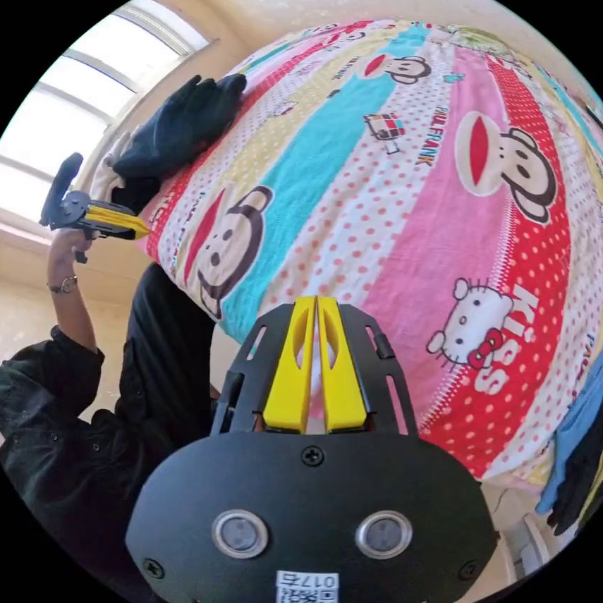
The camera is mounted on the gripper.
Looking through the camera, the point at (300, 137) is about 0.310 m away.
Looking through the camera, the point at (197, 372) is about 0.483 m away.
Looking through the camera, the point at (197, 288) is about 0.339 m away.
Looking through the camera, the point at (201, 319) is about 0.536 m away.
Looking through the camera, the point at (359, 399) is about 0.063 m away.
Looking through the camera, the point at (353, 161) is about 0.265 m away.
